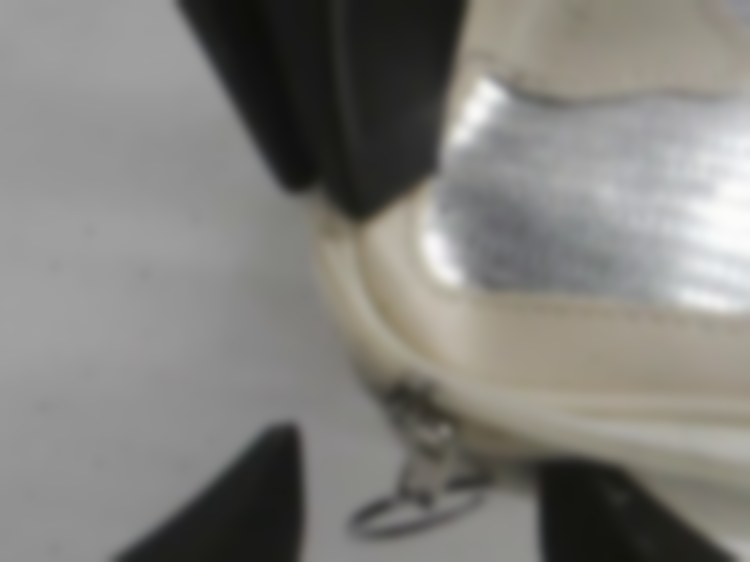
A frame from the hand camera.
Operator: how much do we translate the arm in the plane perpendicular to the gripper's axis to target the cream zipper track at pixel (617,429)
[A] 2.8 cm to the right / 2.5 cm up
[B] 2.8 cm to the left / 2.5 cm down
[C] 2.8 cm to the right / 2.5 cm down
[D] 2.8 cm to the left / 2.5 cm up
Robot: [A] 2.8 cm to the right / 2.5 cm up
